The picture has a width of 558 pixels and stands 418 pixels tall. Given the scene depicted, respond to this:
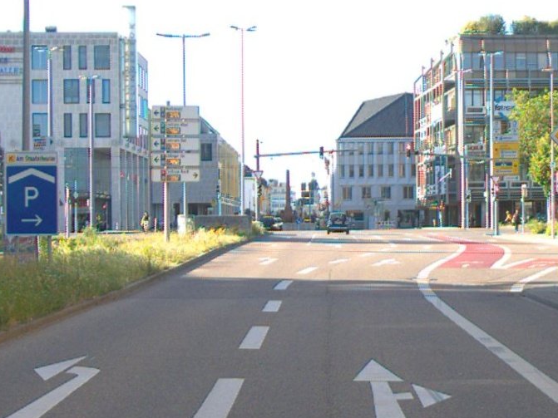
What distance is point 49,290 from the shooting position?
814 inches

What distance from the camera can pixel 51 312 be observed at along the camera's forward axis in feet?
64.0

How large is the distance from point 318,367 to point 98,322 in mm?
6018

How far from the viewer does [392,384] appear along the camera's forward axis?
12.4 m

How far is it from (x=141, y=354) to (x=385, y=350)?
2.86 meters

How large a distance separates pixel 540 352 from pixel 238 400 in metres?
5.32

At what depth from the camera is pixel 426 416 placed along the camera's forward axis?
10.4 m

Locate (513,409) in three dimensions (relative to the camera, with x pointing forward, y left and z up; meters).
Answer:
(10.89, -1.92, -1.57)

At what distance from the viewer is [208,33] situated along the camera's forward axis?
5770 centimetres

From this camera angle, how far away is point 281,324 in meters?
19.1

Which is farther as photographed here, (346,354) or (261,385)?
(346,354)

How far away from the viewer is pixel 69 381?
12519 mm

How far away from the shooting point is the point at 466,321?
20161 mm

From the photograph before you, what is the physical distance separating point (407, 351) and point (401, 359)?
84 centimetres

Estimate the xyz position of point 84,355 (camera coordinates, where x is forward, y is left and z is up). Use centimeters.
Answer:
(1484, 212, -152)

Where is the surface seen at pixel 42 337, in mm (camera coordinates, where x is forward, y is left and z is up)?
(16869, 2917, -1522)

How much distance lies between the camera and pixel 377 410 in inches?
423

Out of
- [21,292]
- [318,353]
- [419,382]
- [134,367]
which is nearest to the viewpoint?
[419,382]

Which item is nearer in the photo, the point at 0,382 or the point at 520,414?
the point at 520,414

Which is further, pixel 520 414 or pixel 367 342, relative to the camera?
pixel 367 342

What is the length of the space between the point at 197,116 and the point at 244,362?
37803mm

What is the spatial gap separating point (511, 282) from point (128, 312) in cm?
1205

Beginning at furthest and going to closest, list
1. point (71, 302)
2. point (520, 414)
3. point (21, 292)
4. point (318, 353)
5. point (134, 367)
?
point (71, 302) > point (21, 292) > point (318, 353) > point (134, 367) > point (520, 414)
